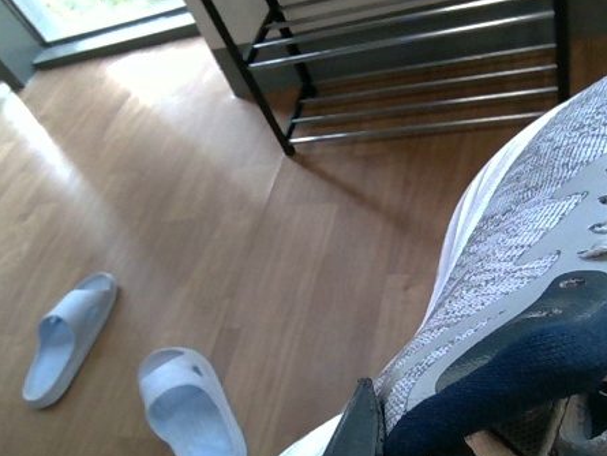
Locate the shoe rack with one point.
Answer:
[401, 36]

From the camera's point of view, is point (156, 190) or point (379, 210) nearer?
point (379, 210)

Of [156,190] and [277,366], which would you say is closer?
[277,366]

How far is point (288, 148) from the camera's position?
0.940 metres

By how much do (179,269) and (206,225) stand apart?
0.097 metres

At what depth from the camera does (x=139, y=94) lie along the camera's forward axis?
1.486 metres

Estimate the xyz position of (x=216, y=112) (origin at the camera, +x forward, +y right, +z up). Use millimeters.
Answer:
(1267, -194, 257)

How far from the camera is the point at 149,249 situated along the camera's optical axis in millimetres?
1057

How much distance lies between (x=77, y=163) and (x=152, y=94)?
0.258 m

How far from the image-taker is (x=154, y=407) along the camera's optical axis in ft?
2.544

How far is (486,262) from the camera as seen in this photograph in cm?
12.4

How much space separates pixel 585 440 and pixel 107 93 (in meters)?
1.630

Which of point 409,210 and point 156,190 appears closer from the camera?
point 409,210

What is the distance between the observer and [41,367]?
93.2 cm

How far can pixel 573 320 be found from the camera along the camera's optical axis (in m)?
0.075

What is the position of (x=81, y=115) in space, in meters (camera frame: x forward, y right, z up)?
(1.532, -0.593, 0.298)

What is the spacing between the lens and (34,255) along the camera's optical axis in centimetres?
119.9

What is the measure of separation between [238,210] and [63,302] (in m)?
0.336
